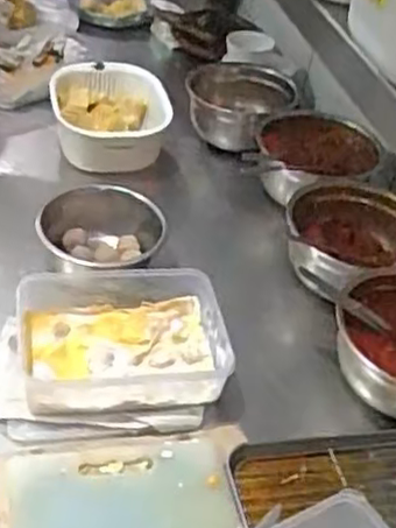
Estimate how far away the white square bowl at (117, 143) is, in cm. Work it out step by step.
Edge pixels: (52, 111), (173, 111)
True size ≈ 20.8 cm
Apparent size = 173 − 52 = 121 px
Focal length ≈ 750 px
Distance from the camera = focal length × true size ÷ apparent size = 750 × 20.8 ÷ 121 = 128.9 cm
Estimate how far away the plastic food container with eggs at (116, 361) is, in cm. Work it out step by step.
Edge pixels: (17, 348), (230, 338)
True size ≈ 25.3 cm
Apparent size = √((230 − 17)² + (348 − 338)²) = 213 px
Distance from the camera = focal length × true size ÷ apparent size = 750 × 25.3 ÷ 213 = 89.1 cm
